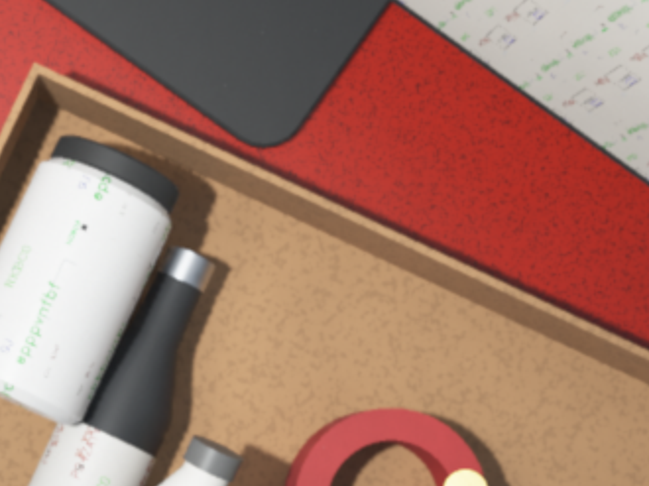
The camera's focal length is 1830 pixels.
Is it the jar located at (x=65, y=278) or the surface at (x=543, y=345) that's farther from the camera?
The surface at (x=543, y=345).
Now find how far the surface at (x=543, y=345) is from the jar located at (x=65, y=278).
31.3 cm.
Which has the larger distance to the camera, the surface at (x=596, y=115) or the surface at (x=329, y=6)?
The surface at (x=329, y=6).
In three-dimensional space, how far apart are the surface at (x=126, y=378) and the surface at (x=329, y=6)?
26.5 cm.
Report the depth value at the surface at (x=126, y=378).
102.9 cm.
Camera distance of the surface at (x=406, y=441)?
105.8 cm.
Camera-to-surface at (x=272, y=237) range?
110.8 cm.
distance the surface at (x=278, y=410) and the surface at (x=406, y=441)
8.5 cm.
